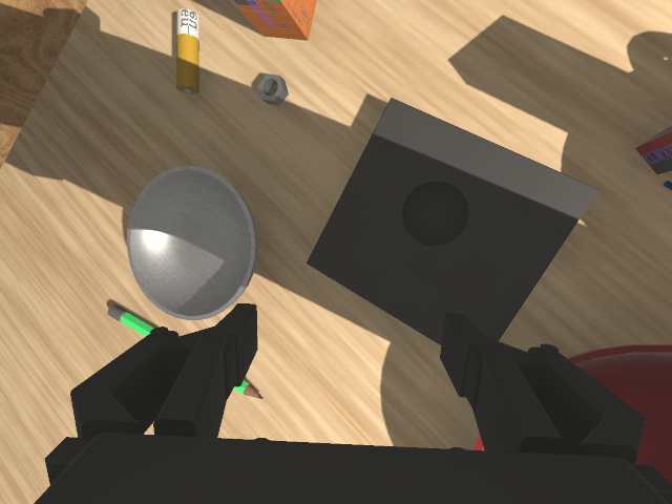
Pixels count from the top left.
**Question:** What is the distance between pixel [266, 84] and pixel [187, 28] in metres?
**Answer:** 0.07 m

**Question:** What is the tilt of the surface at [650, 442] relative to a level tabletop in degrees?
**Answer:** 0°

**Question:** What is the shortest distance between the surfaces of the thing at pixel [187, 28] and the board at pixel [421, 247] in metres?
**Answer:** 0.13 m

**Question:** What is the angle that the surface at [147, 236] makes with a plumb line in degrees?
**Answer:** 32°

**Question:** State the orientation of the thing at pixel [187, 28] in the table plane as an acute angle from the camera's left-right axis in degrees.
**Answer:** 88°

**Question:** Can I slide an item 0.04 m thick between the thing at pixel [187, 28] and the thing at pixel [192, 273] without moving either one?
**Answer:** Yes

